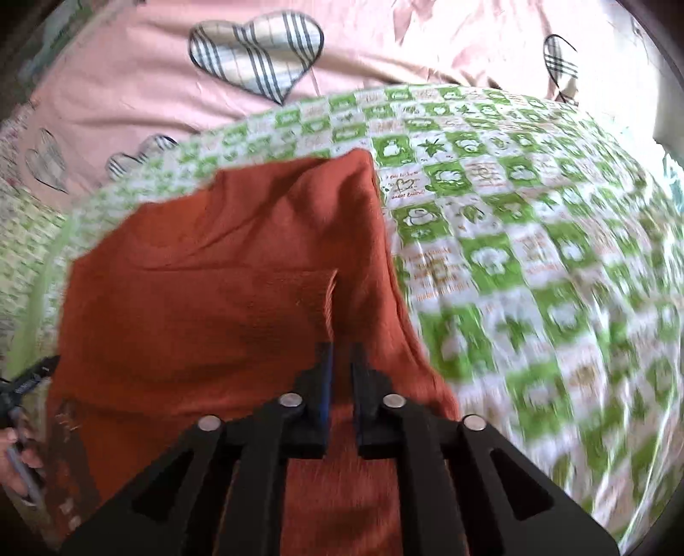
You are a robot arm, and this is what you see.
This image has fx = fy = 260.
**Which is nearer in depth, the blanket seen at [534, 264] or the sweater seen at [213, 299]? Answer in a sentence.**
From the camera's viewpoint, the closer of the blanket seen at [534, 264] and the sweater seen at [213, 299] is the blanket.

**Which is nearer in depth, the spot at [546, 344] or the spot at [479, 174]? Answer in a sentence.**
From the camera's viewpoint, the closer of the spot at [546, 344] and the spot at [479, 174] is the spot at [546, 344].

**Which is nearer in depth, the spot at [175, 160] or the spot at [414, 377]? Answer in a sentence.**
From the camera's viewpoint, the closer of the spot at [175, 160] and the spot at [414, 377] is the spot at [414, 377].

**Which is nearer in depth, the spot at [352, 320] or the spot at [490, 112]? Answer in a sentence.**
From the camera's viewpoint, the closer of the spot at [352, 320] and the spot at [490, 112] is the spot at [352, 320].

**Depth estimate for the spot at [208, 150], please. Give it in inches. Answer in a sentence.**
In camera coordinates, the spot at [208, 150] has a depth of 12.7 inches.

